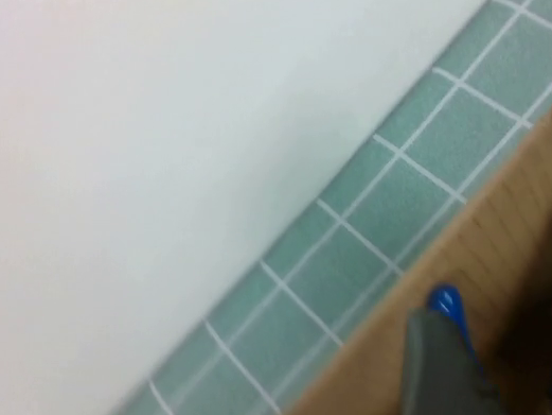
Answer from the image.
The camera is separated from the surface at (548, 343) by 27.9 cm.
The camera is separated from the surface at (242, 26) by 28.4 cm.
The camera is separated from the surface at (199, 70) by 28.4 cm.
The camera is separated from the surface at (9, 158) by 25.4 cm.
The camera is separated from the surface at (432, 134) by 35.7 cm.
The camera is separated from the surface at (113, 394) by 39.0 cm.
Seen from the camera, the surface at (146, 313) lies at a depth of 36.2 cm.
